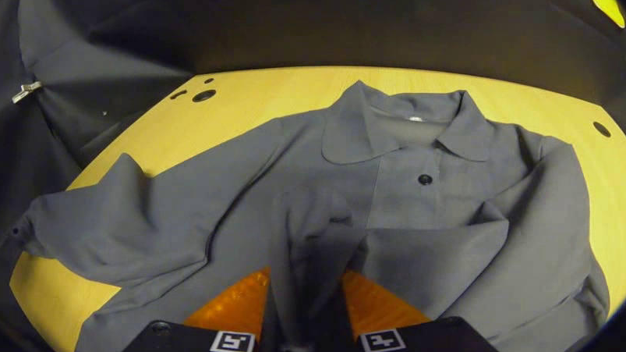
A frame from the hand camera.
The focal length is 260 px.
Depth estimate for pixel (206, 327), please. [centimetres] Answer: Pixel (206, 327) sits about 7.1 centimetres away.
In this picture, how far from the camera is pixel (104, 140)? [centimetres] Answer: I'd estimate 53.0 centimetres.
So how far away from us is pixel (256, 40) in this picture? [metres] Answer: 0.433 metres from the camera.
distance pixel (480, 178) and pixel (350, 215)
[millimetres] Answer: Just about 145 millimetres.
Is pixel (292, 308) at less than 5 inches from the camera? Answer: Yep
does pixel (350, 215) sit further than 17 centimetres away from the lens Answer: Yep
